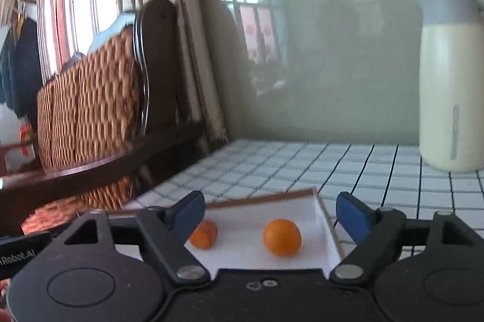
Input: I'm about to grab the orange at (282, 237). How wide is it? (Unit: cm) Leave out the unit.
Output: 3.8
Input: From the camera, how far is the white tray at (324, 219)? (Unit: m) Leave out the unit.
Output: 0.246
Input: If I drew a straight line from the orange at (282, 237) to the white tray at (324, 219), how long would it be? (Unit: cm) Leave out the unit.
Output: 4.4
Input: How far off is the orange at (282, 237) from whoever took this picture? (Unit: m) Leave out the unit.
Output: 0.240
